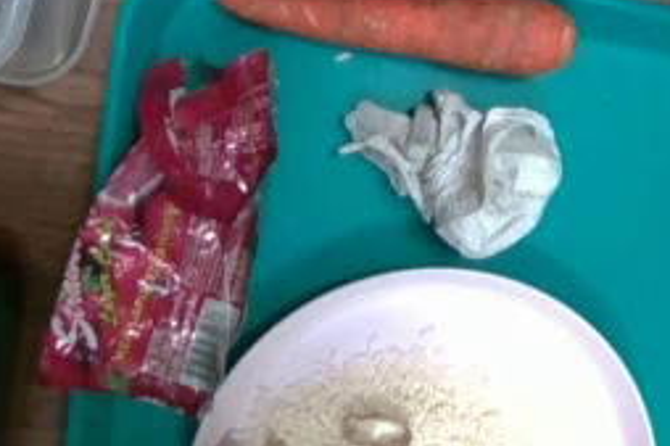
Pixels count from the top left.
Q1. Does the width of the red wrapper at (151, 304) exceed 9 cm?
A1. no

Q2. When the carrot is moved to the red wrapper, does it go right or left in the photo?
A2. left

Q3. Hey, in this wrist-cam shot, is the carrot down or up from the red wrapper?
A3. up

